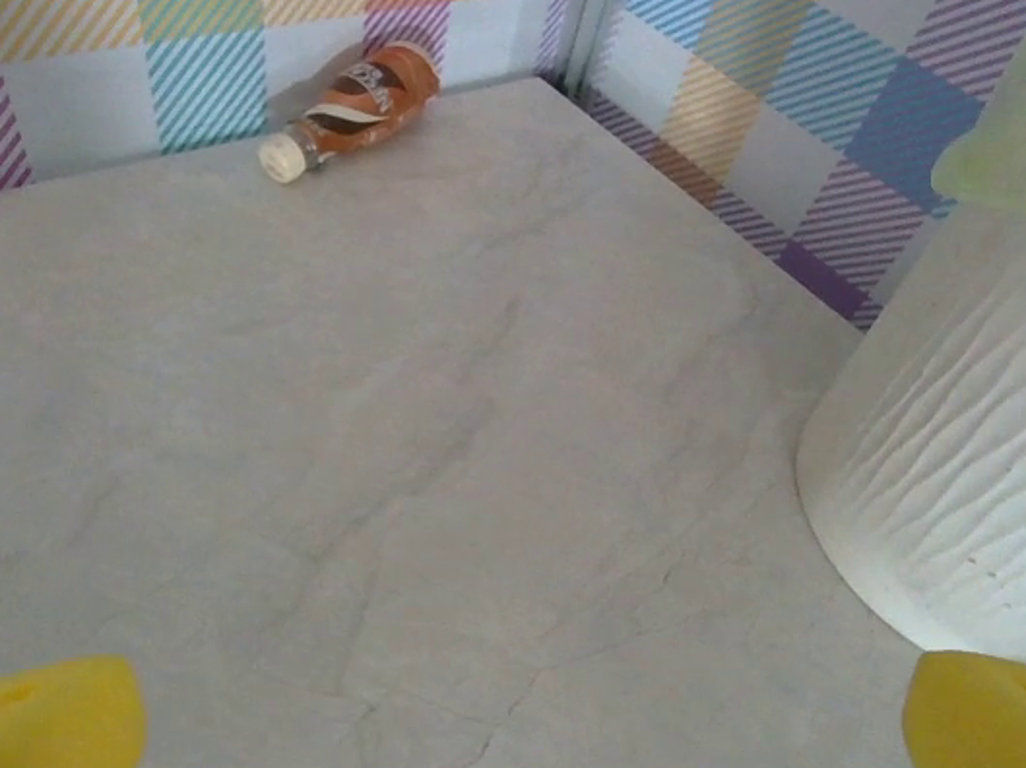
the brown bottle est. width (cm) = 5
